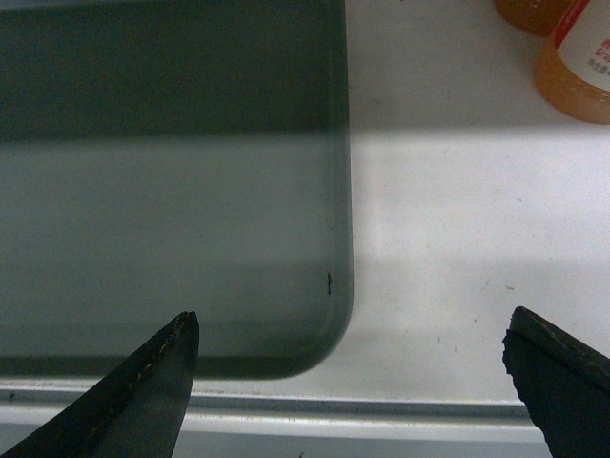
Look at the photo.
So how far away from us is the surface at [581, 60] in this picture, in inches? 6.7 inches.
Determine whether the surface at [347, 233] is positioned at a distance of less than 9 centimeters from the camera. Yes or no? No.
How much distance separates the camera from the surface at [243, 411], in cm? 15.2 centimeters.
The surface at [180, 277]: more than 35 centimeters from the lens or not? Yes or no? No.
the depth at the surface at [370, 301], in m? 0.163 meters.
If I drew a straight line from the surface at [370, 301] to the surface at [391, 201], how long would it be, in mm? 49 millimeters.
